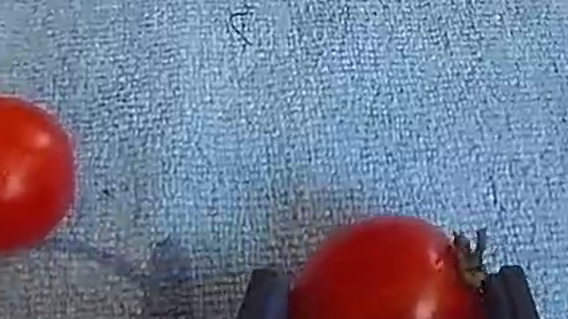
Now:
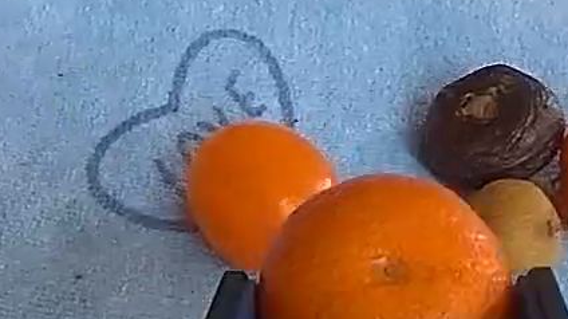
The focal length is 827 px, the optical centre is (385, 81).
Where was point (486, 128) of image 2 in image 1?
out of view
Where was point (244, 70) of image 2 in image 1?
out of view
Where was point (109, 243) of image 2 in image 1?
out of view
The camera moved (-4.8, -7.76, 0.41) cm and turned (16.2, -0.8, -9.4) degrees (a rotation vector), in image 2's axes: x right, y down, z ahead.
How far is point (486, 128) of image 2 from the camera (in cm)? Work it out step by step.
Match in image 1: out of view, so can't triangulate
Depth by eye: about 23.9 cm
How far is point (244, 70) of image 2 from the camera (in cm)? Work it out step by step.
Match in image 1: out of view, so can't triangulate
Depth by eye: about 26.3 cm
